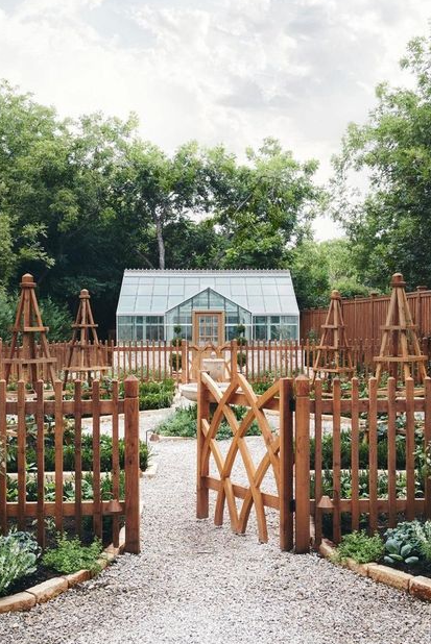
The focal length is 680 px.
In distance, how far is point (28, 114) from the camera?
3202cm

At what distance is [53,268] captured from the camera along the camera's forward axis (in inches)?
1259

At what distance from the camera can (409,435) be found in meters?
4.80

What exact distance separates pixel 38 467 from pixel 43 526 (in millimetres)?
425

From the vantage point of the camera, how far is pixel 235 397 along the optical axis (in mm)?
5575

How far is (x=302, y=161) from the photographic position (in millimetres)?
34919

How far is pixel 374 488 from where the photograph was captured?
481 centimetres

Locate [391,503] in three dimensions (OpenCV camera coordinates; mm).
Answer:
(1241, 1281, 4811)

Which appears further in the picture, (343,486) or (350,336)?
(350,336)

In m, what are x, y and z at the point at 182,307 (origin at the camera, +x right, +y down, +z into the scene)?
(-1.16, -0.49, 23.67)

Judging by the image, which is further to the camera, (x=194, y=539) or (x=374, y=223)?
(x=374, y=223)

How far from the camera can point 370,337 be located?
19640 millimetres

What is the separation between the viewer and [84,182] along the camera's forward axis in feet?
102

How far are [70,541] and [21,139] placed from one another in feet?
95.4

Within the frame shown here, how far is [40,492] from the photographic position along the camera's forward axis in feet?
15.4

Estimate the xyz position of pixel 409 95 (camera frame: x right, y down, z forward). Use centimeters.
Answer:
(690, -807, 2433)

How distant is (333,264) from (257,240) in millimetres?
6887

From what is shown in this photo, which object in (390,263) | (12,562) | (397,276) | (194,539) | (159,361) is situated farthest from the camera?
(390,263)

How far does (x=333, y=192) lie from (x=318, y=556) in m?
25.1

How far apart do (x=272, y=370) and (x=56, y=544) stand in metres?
14.7

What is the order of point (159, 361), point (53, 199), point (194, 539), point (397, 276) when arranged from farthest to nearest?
point (53, 199) → point (159, 361) → point (397, 276) → point (194, 539)

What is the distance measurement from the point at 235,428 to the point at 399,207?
756 inches
